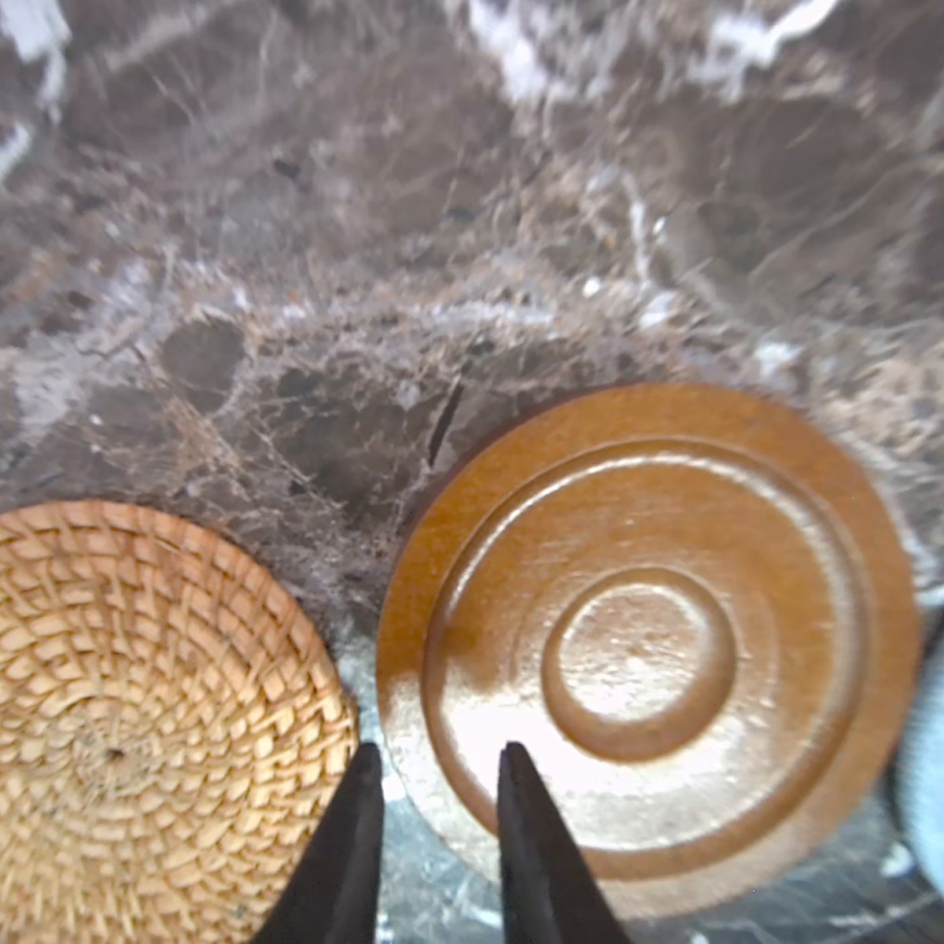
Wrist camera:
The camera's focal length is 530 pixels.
1. How far left/right, up/down and in/out from the fingertips is the smooth brown coaster @ [648, 607]?
a: 44 millimetres to the left, 16 millimetres up, 23 millimetres forward
b: 44 millimetres to the right, 16 millimetres up, 23 millimetres forward
b
2. How far left/right must the TCP travel to sit in line with the woven tan rattan coaster @ [108, 725]?
a: 70 millimetres to the left
b: 70 millimetres to the right
a
3. Along the tool's pointing axis, how far past the tip is the woven tan rattan coaster @ [108, 725]?
a: 64 millimetres
b: 18 millimetres
c: 34 millimetres
b
